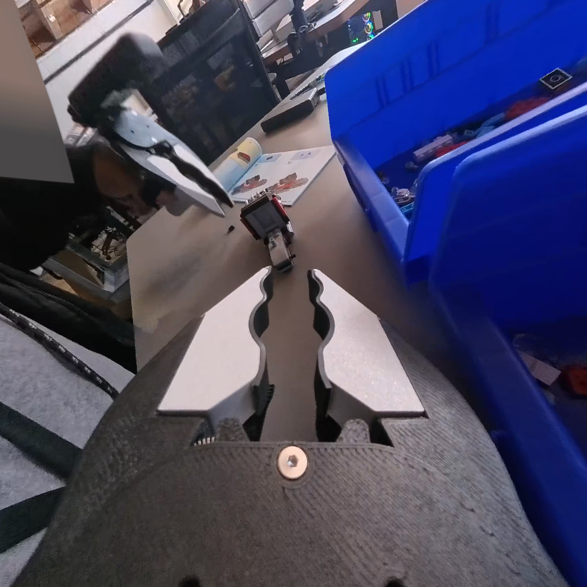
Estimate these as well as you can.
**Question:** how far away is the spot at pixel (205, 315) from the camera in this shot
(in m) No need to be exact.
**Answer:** Somewhere near 0.09 m.

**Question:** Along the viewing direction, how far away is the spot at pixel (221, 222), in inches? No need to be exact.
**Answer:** Roughly 16 in.

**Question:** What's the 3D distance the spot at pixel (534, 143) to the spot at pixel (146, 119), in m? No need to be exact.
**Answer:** Looks like 0.39 m.

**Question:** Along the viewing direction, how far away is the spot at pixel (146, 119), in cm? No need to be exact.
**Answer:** 31 cm, roughly.

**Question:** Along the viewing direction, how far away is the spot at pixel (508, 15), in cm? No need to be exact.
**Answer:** Its depth is about 20 cm.

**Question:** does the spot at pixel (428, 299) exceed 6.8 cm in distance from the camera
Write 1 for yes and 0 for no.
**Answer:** 1

